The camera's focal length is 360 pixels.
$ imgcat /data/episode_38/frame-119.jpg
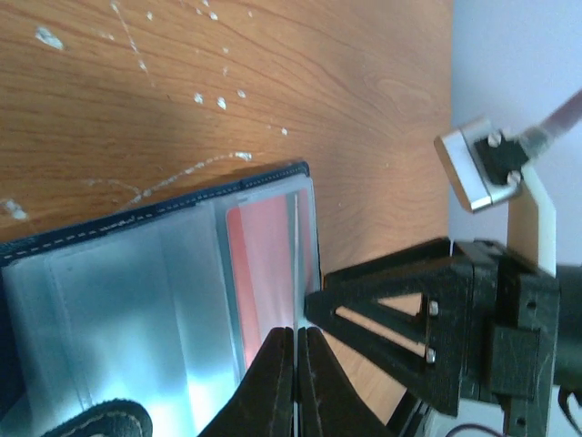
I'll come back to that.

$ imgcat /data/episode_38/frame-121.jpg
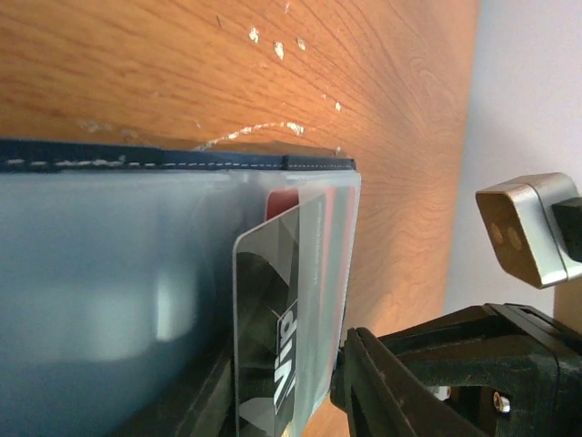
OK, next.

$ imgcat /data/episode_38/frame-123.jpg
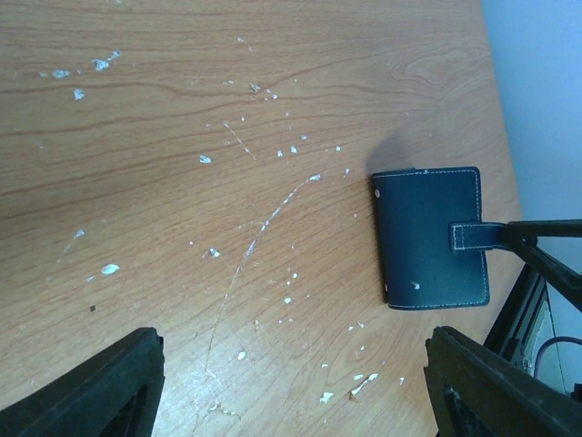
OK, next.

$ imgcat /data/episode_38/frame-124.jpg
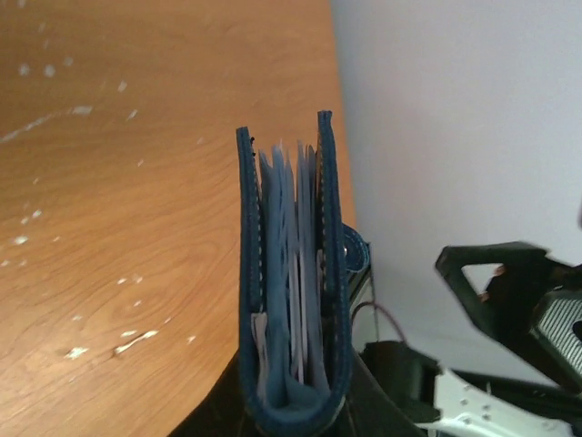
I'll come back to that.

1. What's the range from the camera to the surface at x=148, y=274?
24.8 cm
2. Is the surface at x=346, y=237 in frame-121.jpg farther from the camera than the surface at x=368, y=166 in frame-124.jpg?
no
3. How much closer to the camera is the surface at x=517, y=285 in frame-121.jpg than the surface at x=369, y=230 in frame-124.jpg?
18.4 cm
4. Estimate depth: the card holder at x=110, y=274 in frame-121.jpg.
6.5 cm
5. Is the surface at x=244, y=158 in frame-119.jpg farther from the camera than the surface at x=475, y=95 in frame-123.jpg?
no
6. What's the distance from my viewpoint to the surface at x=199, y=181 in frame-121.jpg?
8.2 cm
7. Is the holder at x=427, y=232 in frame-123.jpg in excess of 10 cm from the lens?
yes
